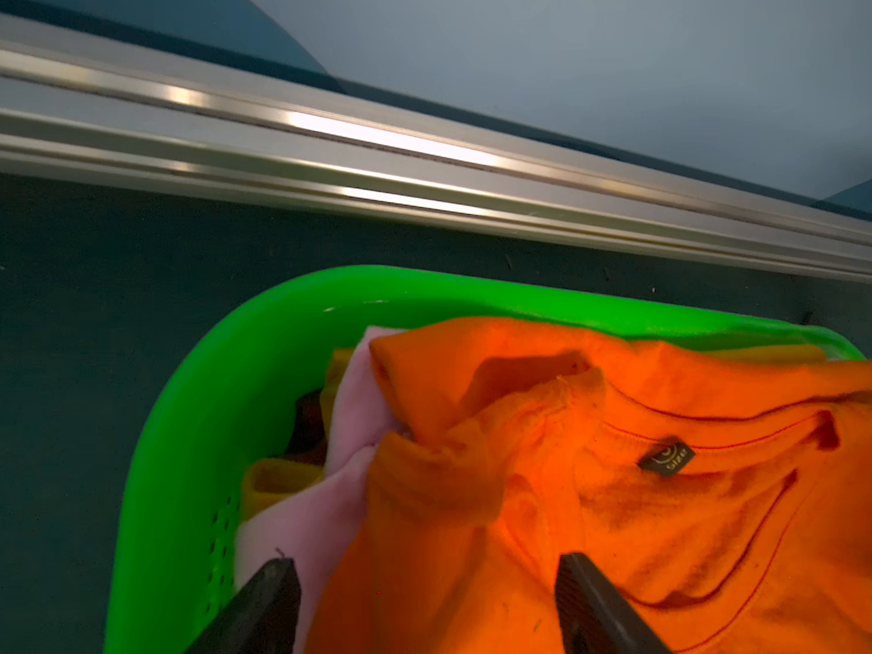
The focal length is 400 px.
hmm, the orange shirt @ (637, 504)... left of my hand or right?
Hmm, right.
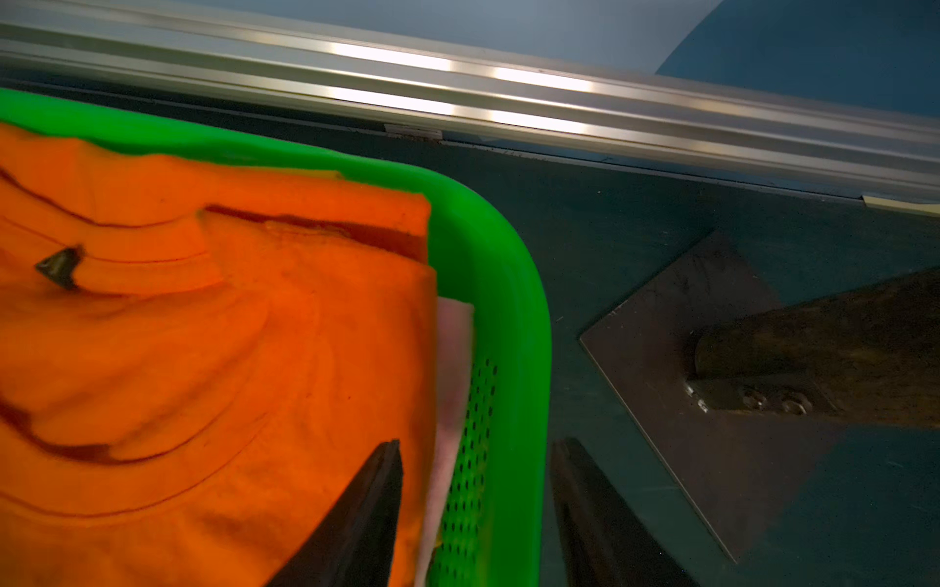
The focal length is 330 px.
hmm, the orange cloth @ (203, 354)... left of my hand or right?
Hmm, left.
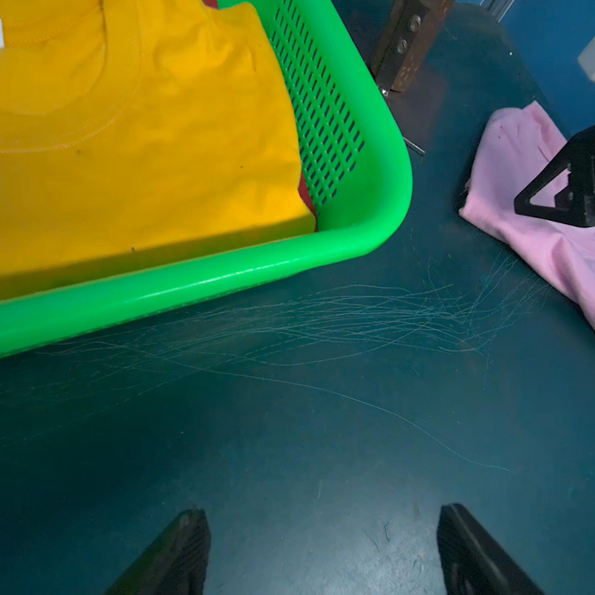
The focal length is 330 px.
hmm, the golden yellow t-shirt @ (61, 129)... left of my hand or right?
Hmm, left.
